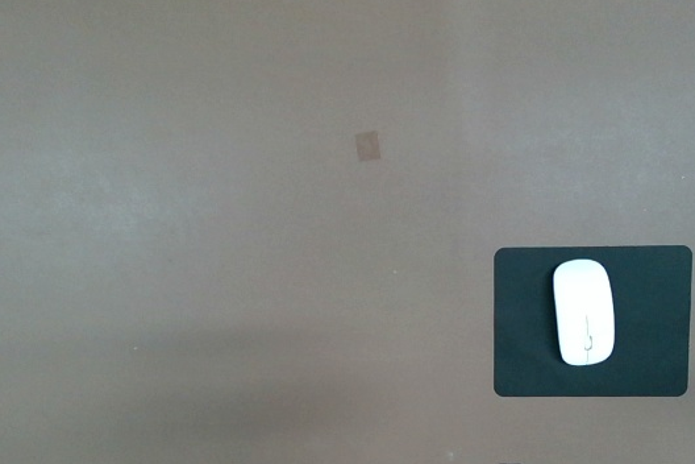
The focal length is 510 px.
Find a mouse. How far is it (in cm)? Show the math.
Pixel: (583, 302)
Endpoints: (580, 258), (589, 365)
Apparent size = √((589 − 580)² + (365 − 258)²) = 107 px
Actual size ≈ 11.2 cm
Distance = focal length × actual size / apparent size = 510 × 11.2 / 107 = 53.4 cm
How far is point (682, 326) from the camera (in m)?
0.543
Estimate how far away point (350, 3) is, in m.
0.532
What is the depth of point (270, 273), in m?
0.562
